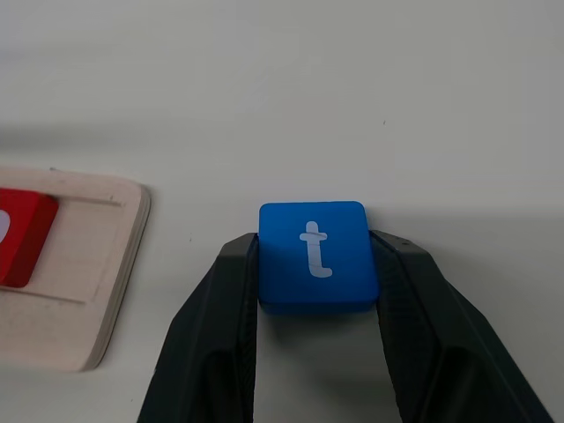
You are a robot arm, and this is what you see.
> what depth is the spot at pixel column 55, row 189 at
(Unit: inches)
The distance from the camera to the spot at pixel column 55, row 189 is 5.1 inches.
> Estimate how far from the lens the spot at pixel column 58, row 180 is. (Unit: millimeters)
In camera coordinates, the spot at pixel column 58, row 180 has a depth of 131 millimeters.
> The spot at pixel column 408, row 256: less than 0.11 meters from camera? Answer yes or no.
yes
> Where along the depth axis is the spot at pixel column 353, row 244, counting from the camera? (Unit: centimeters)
The spot at pixel column 353, row 244 sits 9.5 centimeters from the camera.
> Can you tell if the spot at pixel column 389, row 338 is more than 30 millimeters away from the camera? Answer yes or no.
yes
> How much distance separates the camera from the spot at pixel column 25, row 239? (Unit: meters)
In this image, the depth of the spot at pixel column 25, row 239 is roughly 0.114 meters.
